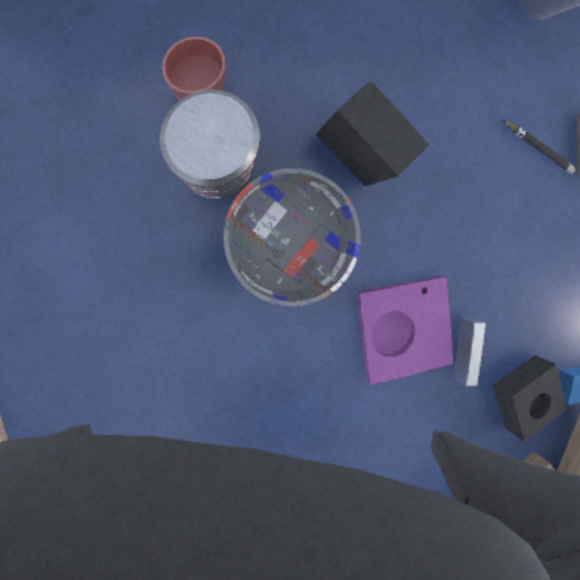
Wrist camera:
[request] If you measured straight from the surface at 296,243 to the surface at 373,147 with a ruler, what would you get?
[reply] About 12.2 centimetres.
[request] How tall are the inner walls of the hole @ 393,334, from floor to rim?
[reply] About 1.2 centimetres.
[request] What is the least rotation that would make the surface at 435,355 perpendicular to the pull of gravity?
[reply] About 0°.
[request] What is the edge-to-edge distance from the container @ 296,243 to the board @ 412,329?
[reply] About 3.1 centimetres.
